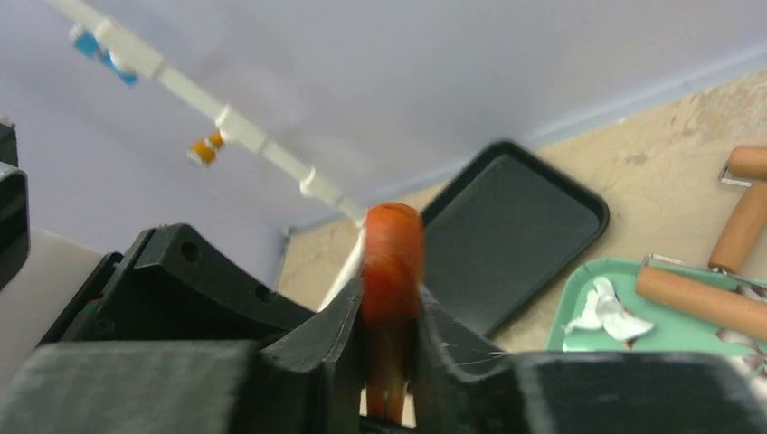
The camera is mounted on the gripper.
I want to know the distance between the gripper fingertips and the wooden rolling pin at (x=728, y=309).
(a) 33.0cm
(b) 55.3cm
(a) 33.0cm
